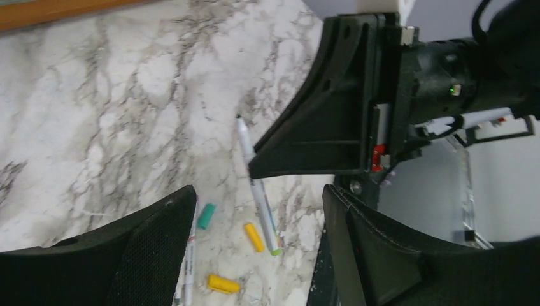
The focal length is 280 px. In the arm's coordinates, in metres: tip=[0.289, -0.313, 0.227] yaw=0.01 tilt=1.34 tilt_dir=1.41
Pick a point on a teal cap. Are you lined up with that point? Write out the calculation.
Teal cap: at (209, 210)
Going straight down, the gripper lands at: (155, 233)
Gap right in the picture ≈ 0.056 m
Gap up in the picture ≈ 0.032 m
Picture right, in the arm's axes = (cos(yaw), sin(yaw)) = (cos(0.01), sin(0.01)) = (1.000, 0.010)
Picture up, in the arm's axes = (-sin(yaw), cos(yaw)) = (-0.010, 1.000)
Move = gap right × picture right + gap up × picture up = 0.056 × (1.000, 0.010) + 0.032 × (-0.010, 1.000) = (0.056, 0.033) m
Target = tip + move = (0.289, -0.313) + (0.056, 0.033) = (0.345, -0.280) m
Length of the move = √(0.056² + 0.033²) = 0.065 m
Lined up (within 0.02 m)? 0.065 ≥ 0.02, so no
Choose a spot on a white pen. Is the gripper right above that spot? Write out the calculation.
White pen: at (259, 192)
Going straight down, the gripper lands at: (155, 233)
Gap right in the picture ≈ 0.038 m
Gap up in the picture ≈ 0.019 m
Picture right, in the arm's axes = (cos(yaw), sin(yaw)) = (cos(0.01), sin(0.01)) = (1.000, 0.010)
Picture up, in the arm's axes = (-sin(yaw), cos(yaw)) = (-0.010, 1.000)
Move = gap right × picture right + gap up × picture up = 0.038 × (1.000, 0.010) + 0.019 × (-0.010, 1.000) = (0.038, 0.019) m
Target = tip + move = (0.289, -0.313) + (0.038, 0.019) = (0.327, -0.294) m
Length of the move = √(0.038² + 0.019²) = 0.042 m
Lined up (within 0.02 m)? 0.042 ≥ 0.02, so no
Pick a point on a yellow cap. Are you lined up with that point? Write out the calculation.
Yellow cap: at (221, 285)
Going straight down, the gripper lands at: (155, 233)
Gap right in the picture ≈ 0.081 m
Gap up in the picture ≈ -0.053 m
Picture right, in the arm's axes = (cos(yaw), sin(yaw)) = (cos(0.01), sin(0.01)) = (1.000, 0.010)
Picture up, in the arm's axes = (-sin(yaw), cos(yaw)) = (-0.010, 1.000)
Move = gap right × picture right + gap up × picture up = 0.081 × (1.000, 0.010) + (-0.053) × (-0.010, 1.000) = (0.082, -0.052) m
Target = tip + move = (0.289, -0.313) + (0.082, -0.052) = (0.371, -0.365) m
Length of the move = √(0.082² + (-0.052)²) = 0.097 m
Lined up (within 0.02 m)? 0.097 ≥ 0.02, so no
